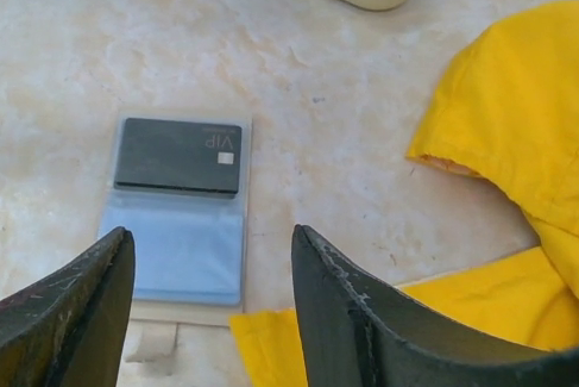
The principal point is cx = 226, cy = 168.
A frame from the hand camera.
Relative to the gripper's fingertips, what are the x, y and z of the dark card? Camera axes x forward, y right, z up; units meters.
(0.219, -0.030, 0.029)
